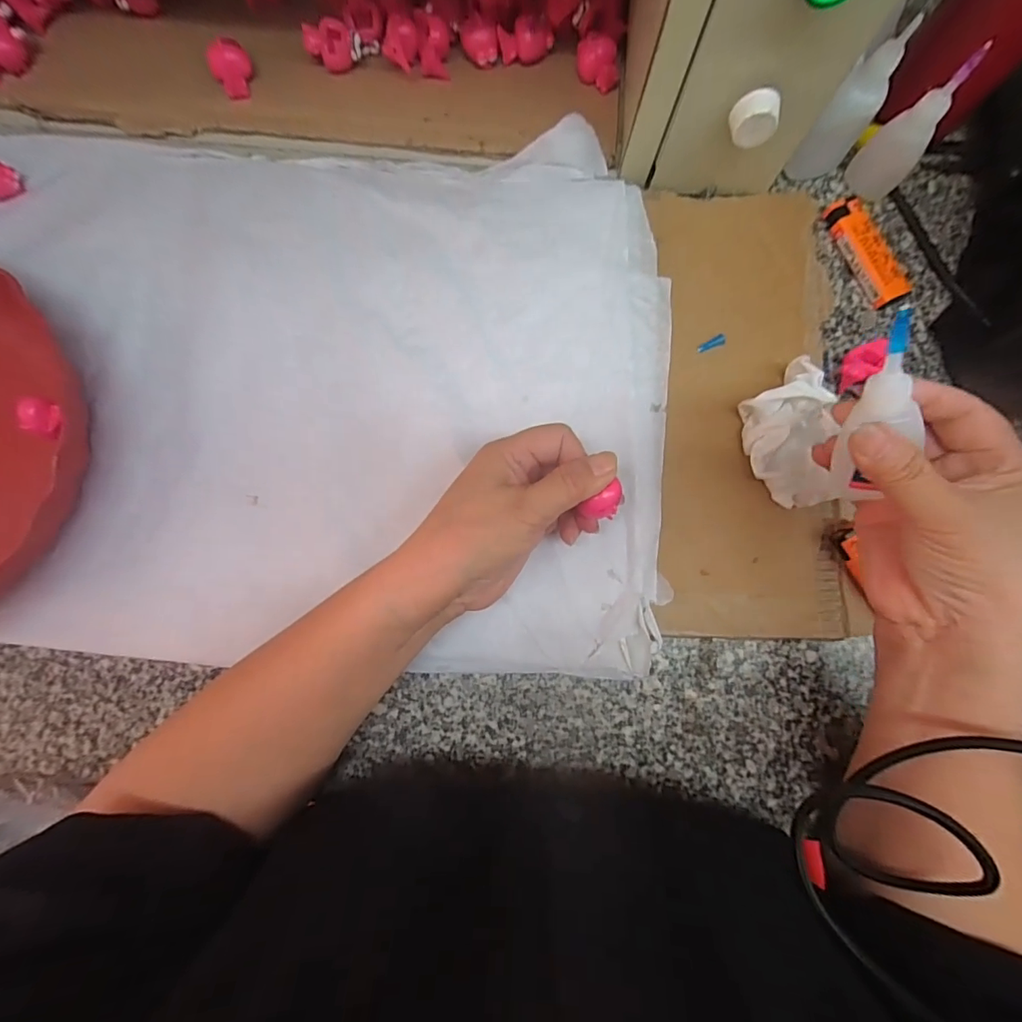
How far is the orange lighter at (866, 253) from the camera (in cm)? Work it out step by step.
Edge pixels: (836, 201), (895, 301)
True size ≈ 8.2 cm
Size in the image = sqrt((895 - 836)^2 + (301 - 201)^2) = 116 px
Focal length ≈ 480 px
Distance = focal length * true size / size in the image = 480 * 8.2 / 116 = 33.9 cm
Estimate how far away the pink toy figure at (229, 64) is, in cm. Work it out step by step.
Edge pixels: (210, 43), (249, 98)
True size ≈ 4.5 cm
Size in the image = sqrt((249 - 210)^2 + (98 - 43)^2) = 67 px
Distance = focal length * true size / size in the image = 480 * 4.5 / 67 = 32.2 cm
